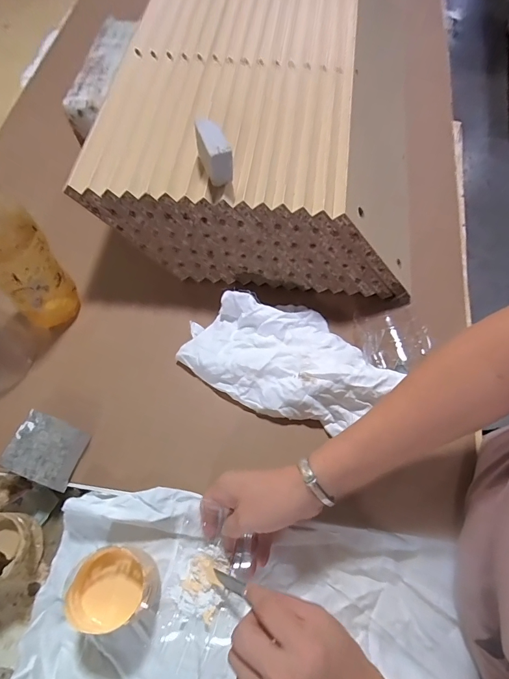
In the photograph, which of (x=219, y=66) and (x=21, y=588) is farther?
(x=219, y=66)

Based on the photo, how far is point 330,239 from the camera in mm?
442

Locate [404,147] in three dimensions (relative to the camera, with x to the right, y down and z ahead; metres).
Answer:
(0.301, -0.367, 0.811)

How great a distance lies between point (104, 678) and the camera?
0.991 ft

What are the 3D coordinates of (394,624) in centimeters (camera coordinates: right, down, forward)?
(14.0, 28.4, 32.3)

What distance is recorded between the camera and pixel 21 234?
407 mm

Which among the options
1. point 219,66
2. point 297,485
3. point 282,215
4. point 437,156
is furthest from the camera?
point 437,156

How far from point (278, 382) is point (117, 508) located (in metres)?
0.216

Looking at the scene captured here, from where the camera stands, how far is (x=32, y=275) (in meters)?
0.413

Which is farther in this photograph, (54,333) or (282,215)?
(54,333)

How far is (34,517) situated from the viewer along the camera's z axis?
1.257 ft

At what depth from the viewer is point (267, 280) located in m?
0.512

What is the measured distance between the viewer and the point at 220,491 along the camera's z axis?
338 mm

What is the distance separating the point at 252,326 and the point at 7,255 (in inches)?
10.12

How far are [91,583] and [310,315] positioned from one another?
37.9 centimetres

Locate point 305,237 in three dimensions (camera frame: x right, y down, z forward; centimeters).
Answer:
(5.9, -10.8, 44.7)

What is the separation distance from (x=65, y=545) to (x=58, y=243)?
1.601 feet

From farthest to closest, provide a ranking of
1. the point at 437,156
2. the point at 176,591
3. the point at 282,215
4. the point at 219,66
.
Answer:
the point at 437,156 → the point at 219,66 → the point at 282,215 → the point at 176,591

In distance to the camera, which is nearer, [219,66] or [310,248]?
[310,248]

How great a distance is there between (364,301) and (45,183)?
21.92 inches

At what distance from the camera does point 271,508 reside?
0.301 m

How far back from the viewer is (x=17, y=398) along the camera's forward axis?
17.29 inches

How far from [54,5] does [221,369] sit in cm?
92.8
